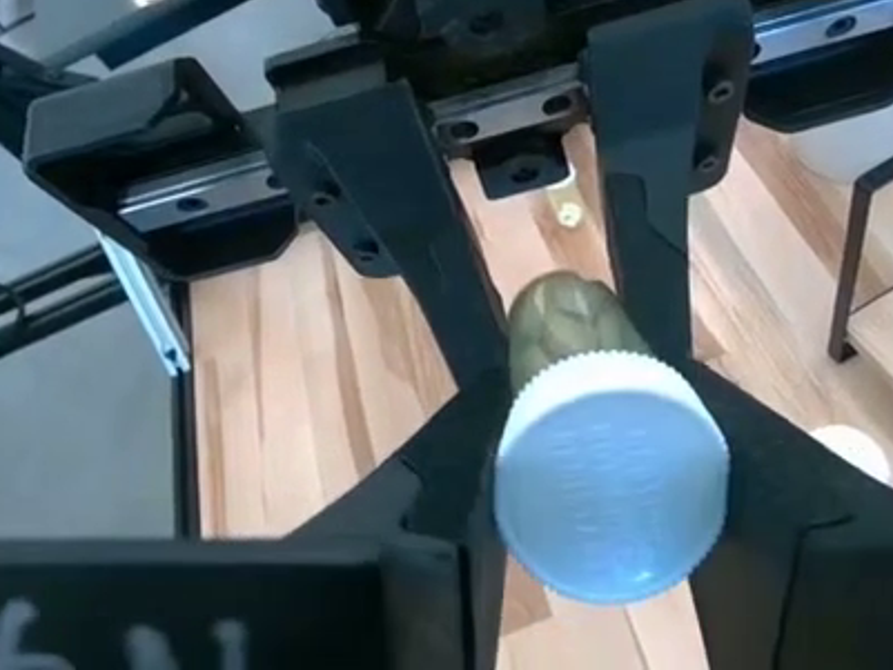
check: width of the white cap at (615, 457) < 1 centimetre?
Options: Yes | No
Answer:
No
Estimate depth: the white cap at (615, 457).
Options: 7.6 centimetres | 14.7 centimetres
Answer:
7.6 centimetres
